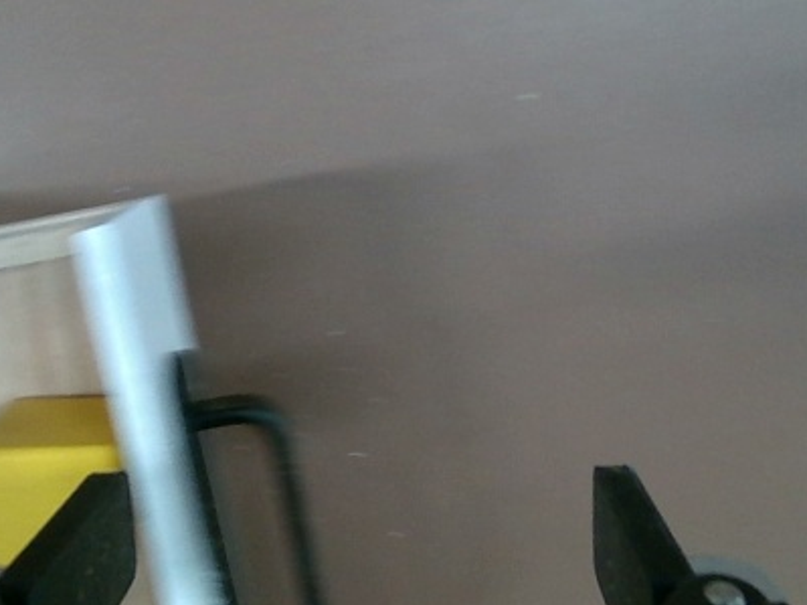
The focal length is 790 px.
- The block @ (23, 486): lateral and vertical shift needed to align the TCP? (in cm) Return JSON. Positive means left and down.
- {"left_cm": 13.5, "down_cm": 6.4}
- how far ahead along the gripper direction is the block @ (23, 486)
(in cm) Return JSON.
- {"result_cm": 12.2}
